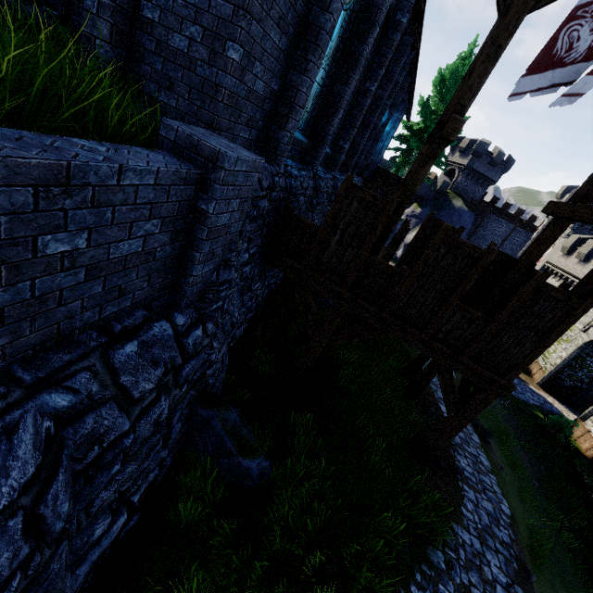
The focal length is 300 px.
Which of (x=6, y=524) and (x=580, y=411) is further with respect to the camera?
(x=580, y=411)

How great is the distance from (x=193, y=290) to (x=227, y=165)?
1.81 meters

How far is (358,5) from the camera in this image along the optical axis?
6836mm

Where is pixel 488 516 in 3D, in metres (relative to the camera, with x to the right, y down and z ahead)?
(4.83, 5.53, 7.45)

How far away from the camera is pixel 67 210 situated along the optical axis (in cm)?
227

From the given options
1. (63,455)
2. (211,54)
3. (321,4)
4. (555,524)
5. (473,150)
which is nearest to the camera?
(63,455)

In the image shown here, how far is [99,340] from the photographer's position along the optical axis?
3184 millimetres

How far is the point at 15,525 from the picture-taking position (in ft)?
6.91

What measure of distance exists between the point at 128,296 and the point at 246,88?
3.79 m

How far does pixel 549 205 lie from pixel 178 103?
30.2 feet

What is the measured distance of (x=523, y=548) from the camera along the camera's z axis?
24.3 feet

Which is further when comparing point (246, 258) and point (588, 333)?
point (588, 333)

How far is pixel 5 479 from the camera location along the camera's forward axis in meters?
2.14

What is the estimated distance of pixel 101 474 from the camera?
3.21m

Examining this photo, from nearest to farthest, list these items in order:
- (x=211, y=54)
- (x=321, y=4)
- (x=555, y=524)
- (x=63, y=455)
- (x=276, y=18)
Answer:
(x=63, y=455) → (x=211, y=54) → (x=276, y=18) → (x=321, y=4) → (x=555, y=524)

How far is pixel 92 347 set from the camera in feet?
10.2

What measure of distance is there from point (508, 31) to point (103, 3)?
5.95 meters

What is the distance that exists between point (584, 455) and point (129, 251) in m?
26.1

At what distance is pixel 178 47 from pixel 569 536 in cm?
1989

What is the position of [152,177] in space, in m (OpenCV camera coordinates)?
(-1.39, -1.15, 2.86)

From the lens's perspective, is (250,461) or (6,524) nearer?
(6,524)

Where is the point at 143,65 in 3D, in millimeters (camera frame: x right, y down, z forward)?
(-2408, -3630, 4656)

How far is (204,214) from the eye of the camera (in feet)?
12.2
